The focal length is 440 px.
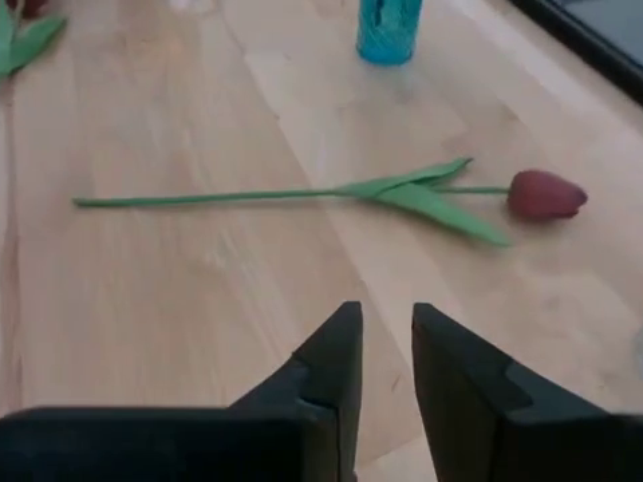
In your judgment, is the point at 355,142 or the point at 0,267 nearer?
the point at 0,267

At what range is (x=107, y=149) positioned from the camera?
1.079ft

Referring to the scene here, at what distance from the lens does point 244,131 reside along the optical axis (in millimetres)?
340

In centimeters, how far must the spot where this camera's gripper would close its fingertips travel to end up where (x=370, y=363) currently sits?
13.5

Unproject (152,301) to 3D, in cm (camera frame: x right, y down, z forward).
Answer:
(-9.8, 3.5, 25.6)

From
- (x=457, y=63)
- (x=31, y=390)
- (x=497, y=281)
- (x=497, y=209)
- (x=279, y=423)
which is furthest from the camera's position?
(x=457, y=63)

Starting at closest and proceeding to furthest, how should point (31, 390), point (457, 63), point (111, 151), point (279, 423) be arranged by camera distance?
point (279, 423) < point (31, 390) < point (111, 151) < point (457, 63)

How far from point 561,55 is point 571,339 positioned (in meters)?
0.300

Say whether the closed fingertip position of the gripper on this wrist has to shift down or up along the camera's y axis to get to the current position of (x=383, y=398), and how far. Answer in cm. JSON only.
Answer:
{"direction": "down", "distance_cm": 6.3}

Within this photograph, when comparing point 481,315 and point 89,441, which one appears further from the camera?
point 481,315

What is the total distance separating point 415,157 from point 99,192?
226mm

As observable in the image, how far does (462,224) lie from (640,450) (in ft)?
0.823

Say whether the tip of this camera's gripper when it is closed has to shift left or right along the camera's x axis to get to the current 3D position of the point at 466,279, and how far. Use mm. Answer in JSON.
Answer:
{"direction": "right", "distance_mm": 73}

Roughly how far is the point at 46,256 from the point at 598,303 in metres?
0.340

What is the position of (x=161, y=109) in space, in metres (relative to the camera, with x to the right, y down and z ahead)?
(-0.128, -0.106, 0.355)

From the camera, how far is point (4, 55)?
0.383m

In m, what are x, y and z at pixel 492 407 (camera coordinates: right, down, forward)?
(0.024, 0.024, 0.059)

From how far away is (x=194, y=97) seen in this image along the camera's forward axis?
364mm

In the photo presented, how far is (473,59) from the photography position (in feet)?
1.302

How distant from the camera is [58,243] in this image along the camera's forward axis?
0.922ft

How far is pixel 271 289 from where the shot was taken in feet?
0.854

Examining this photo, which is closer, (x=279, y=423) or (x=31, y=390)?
(x=279, y=423)

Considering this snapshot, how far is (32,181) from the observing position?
31.0 cm

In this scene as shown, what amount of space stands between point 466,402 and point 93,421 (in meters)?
0.055

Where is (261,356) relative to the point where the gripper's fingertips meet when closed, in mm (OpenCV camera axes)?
(-50, 44, 129)

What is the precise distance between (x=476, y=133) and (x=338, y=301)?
18.7 cm

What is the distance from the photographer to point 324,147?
1.080ft
